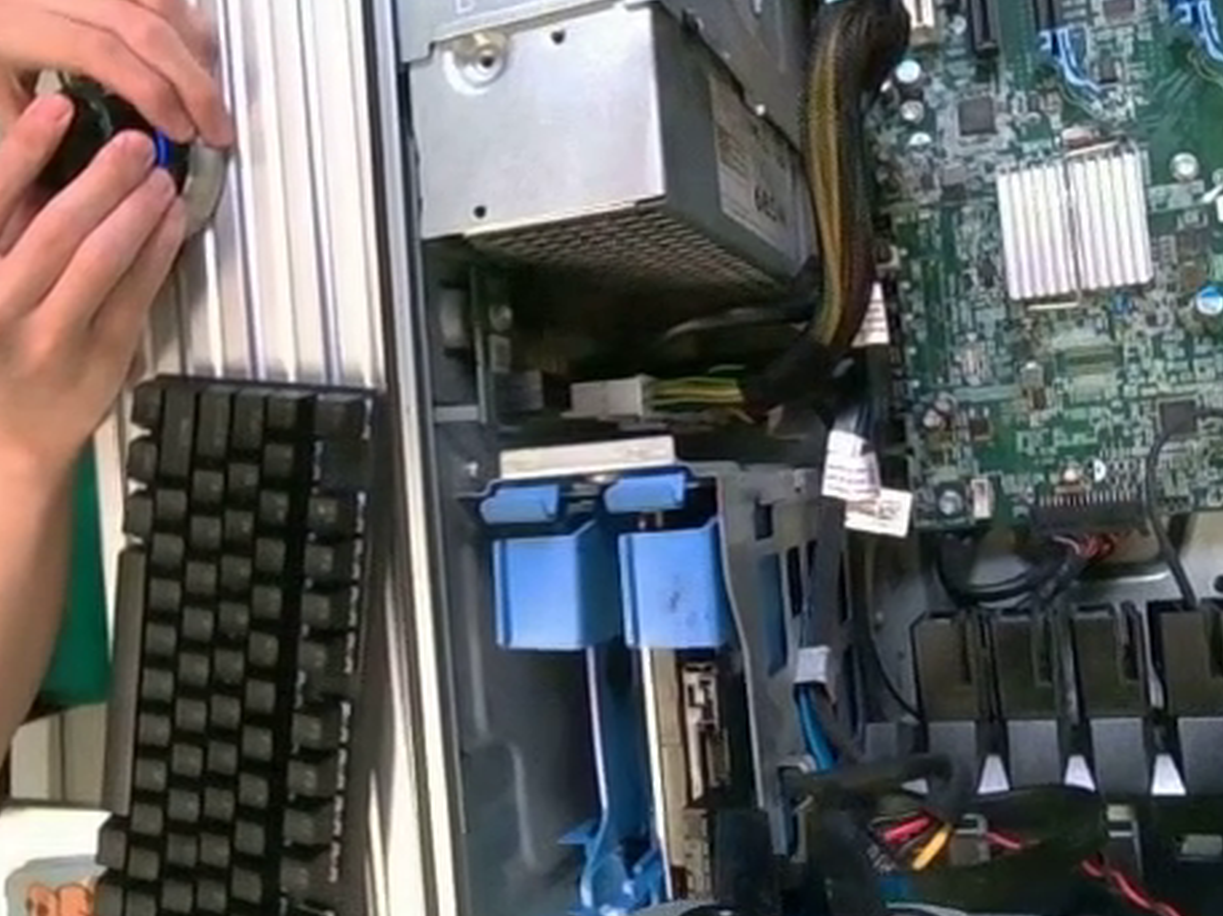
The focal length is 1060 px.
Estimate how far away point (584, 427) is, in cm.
29.1
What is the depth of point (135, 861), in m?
0.441
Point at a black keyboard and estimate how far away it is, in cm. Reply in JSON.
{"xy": [242, 598], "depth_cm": 42.6}
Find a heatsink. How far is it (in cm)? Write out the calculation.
Pixel: (1074, 212)
Endpoints: (1003, 230), (1147, 216)
Size in the image = √((1147 − 1003)² + (230 − 216)²) = 145 px
Real size ≈ 4.2 cm
Distance from the camera = focal length × real size / size in the image = 1060 × 4.2 / 145 = 30.7 cm
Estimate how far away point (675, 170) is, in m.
0.232
